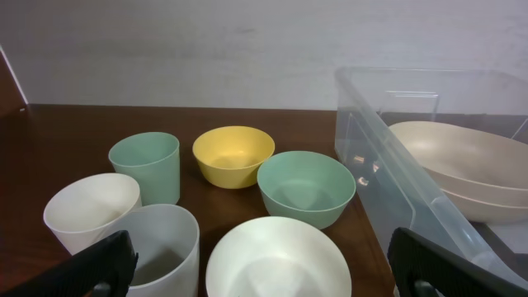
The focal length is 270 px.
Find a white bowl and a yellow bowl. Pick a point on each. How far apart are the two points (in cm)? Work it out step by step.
White bowl: pixel (275, 258), depth ≈ 27.5 cm
Yellow bowl: pixel (233, 148), depth ≈ 44.7 cm
Difference across the image ≈ 13.1 cm
Depth difference = 44.7 - 27.5 = 17.2 cm
Distance = √(difference across the image² + depth difference²) = √(13.1² + 17.2²) = 21.6 cm
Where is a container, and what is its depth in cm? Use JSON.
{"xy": [473, 99], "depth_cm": 45.1}
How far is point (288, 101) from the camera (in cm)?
61.8
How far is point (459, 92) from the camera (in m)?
0.445
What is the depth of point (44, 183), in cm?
38.6
